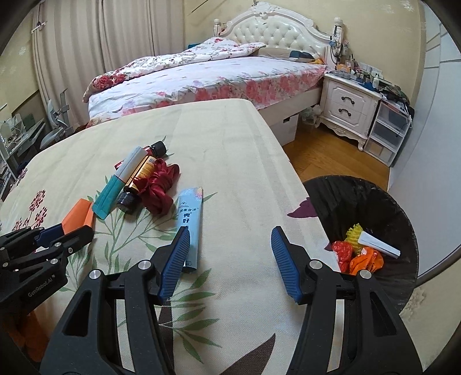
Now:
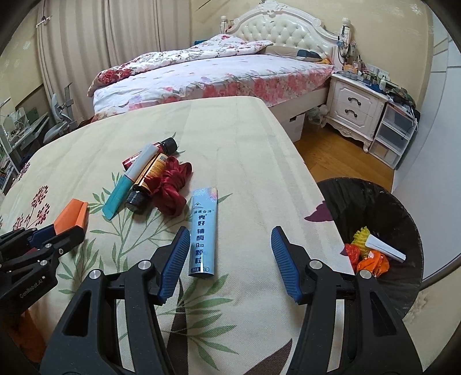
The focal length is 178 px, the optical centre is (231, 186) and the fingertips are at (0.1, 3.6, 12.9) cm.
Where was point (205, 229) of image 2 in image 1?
[189, 226]
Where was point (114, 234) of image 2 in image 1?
[107, 233]
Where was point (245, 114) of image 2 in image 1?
[233, 116]
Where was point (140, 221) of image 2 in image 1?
[131, 221]
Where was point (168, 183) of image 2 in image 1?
[155, 184]
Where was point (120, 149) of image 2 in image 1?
[114, 154]
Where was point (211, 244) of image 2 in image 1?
[194, 241]
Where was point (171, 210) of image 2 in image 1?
[158, 209]
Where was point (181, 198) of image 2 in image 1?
[168, 197]
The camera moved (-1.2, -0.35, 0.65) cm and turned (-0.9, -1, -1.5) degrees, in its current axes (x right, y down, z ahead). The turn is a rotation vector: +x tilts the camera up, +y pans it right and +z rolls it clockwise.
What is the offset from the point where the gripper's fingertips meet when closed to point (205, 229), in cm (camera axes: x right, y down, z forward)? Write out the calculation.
Same point in image 1: (189, 226)
Lens distortion: small
Without the rotation = (189, 226) rotated by (0.9, 1, 1.5) degrees = (191, 222)
Disparity in x = 191 - 205 = -14 px
Pixels from centre = 191 - 231 = -40 px
Depth = (focal length * move right - pixels from centre * move ahead) / disparity = (178 * (-1.2) - (-40) * 0.65) / (-14) = (-213.6 - (-26)) / (-14) = -187.6 / (-14) = 13.4 cm
Right of the camera = (x - centre x) * depth / focal length = (205 - 231) * 13.4 / 178 = -2.0 cm
Down from the camera = (y - centre y) * depth / focal length = (229 - 186) * 13.4 / 178 = 3.2 cm
From the fingertips = (right, down, depth) - fingertips = (-2.0, 3.2, 13.4) - (0.1, 3.6, 12.9) = (-2.1, -0.4, 0.5) cm
Would closing now pinch that exact spot? maybe
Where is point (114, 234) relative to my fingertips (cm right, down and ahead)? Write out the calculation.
Same point in image 1: (107, 233)
Lens distortion: too large to triangulate
Depth: about 13.8 cm
Right of the camera: about -11.1 cm
Down from the camera: about 4.6 cm
From the fingertips = (right, down, depth) - fingertips = (-11.1, 4.6, 13.8) - (0.1, 3.6, 12.9) = (-11.2, 1.0, 0.9) cm
Would closing now pinch that exact spot? no
